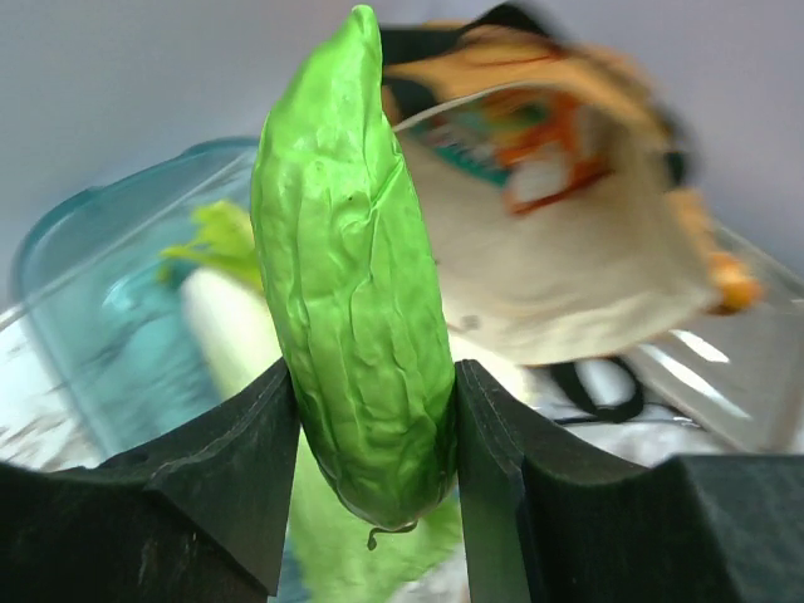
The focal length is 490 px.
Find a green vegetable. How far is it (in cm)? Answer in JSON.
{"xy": [352, 277], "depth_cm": 11.1}
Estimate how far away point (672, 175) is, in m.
0.28
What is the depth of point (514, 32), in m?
0.35
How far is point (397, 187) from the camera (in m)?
0.11
